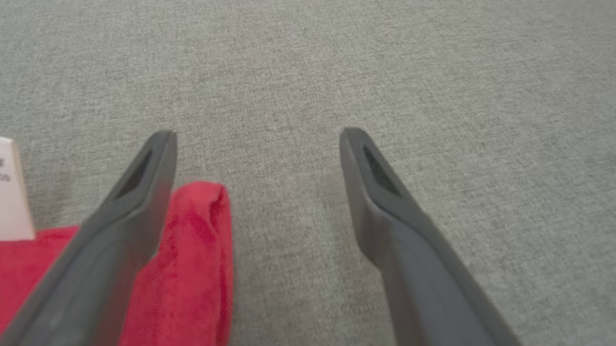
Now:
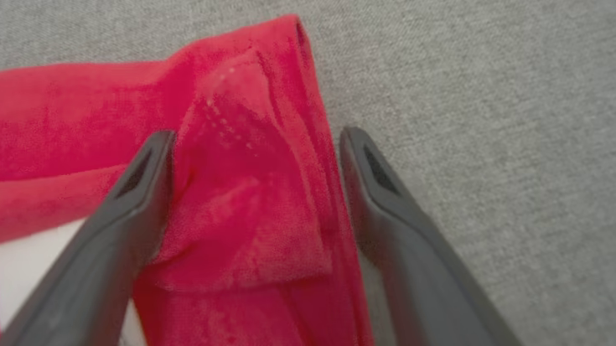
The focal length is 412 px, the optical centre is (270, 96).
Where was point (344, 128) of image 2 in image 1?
moved
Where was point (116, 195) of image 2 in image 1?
on the gripper
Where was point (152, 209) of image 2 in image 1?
on the gripper
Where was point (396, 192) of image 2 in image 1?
on the gripper
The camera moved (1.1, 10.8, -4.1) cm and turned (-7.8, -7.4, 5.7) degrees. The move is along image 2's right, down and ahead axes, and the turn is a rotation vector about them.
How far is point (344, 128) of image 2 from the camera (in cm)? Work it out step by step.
Same point in image 1: it moved, so can't triangulate
Estimated depth ≈ 9.7 cm
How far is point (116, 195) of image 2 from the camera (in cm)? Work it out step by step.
Same point in image 1: it moves with the camera, so can't triangulate
Estimated depth ≈ 8.4 cm
